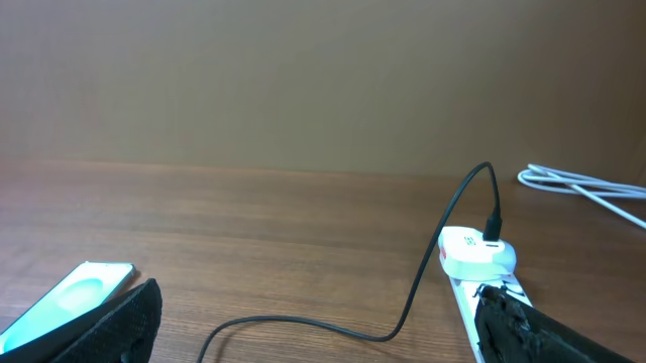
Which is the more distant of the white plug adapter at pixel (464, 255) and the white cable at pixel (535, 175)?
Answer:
white cable
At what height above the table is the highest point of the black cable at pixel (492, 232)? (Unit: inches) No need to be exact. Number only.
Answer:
4
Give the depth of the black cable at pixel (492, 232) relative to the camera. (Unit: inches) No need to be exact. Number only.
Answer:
13
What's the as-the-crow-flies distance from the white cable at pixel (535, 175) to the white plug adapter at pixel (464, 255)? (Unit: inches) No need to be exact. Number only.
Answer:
15
